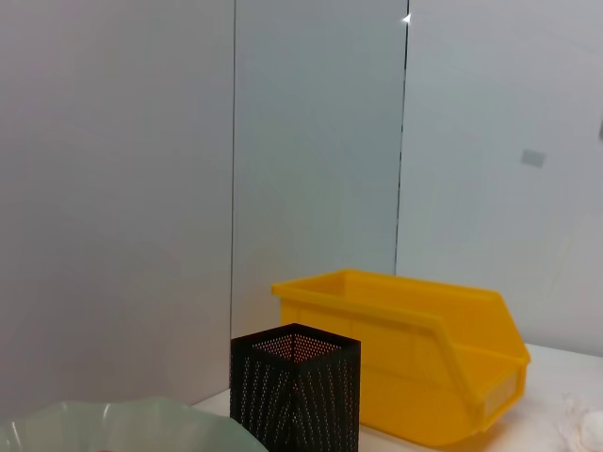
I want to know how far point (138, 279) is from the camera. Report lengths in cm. 51.4 cm
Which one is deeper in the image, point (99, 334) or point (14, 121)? Point (99, 334)
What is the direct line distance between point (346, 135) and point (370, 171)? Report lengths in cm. 9.3 cm
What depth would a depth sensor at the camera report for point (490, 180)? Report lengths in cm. 86.4 cm
